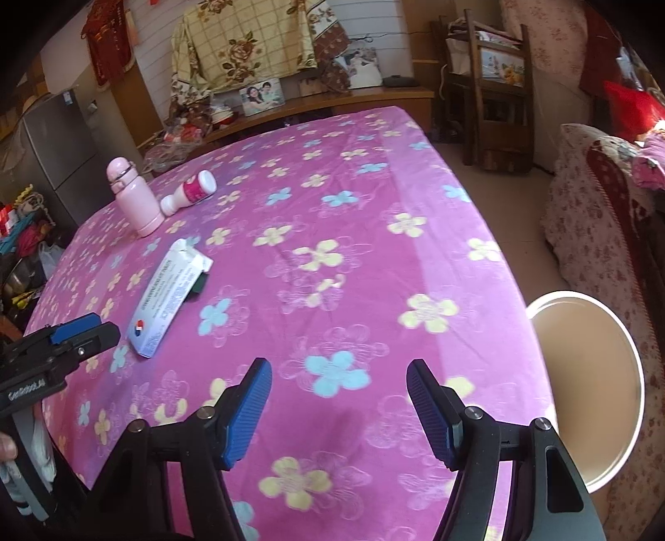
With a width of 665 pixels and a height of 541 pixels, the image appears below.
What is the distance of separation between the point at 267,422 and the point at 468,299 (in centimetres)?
17.2

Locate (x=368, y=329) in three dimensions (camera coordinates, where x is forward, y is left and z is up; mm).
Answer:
(182, -23, -26)

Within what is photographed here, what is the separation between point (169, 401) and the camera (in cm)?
17.1

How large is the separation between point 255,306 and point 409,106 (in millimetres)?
1353

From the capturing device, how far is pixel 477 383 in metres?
0.14

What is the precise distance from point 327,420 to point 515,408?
0.12m

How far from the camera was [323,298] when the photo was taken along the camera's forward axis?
0.21 m

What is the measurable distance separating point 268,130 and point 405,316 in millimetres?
1466

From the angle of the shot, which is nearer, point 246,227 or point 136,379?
point 136,379

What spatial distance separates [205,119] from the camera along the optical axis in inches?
43.37

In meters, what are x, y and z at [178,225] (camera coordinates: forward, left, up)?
(0.363, 0.267, 0.116)

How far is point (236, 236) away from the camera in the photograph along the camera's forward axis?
0.29 m

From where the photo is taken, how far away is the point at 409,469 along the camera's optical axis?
0.12m

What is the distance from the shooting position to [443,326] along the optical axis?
0.17 m

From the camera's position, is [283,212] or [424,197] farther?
[283,212]

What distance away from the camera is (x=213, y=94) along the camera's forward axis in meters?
1.07

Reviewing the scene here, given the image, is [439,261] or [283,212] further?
[283,212]

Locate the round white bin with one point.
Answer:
[620, 329]
